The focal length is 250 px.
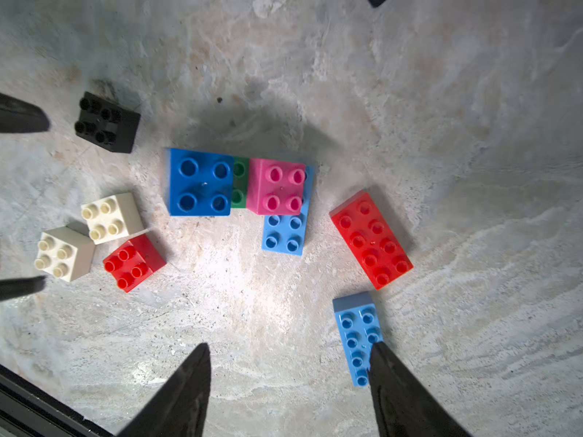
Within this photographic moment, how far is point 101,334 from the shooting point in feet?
0.754

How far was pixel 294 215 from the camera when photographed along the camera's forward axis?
174mm

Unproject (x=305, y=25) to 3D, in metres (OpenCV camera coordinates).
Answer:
(0.010, -0.128, 0.173)

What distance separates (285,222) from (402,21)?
0.154 metres

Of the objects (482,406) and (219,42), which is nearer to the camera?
(219,42)

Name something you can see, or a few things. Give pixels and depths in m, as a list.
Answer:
- pink brick [277, 185]: 0.154 m
- light blue oblong brick [356, 334]: 0.193 m
- light blue square brick [284, 235]: 0.181 m

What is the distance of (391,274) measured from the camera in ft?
0.598

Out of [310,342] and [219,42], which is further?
[310,342]

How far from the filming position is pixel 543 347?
0.205 m

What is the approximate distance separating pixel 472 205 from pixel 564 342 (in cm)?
13.4

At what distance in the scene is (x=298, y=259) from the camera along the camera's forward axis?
0.673 feet

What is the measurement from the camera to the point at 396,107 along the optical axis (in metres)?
0.182

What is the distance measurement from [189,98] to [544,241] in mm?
290

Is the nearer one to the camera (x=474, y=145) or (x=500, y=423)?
(x=474, y=145)

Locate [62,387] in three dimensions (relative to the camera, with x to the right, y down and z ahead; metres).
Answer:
(-0.230, 0.158, 0.243)

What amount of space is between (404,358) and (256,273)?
14.4 cm

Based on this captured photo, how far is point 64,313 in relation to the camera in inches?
8.96

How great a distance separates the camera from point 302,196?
17.4 centimetres
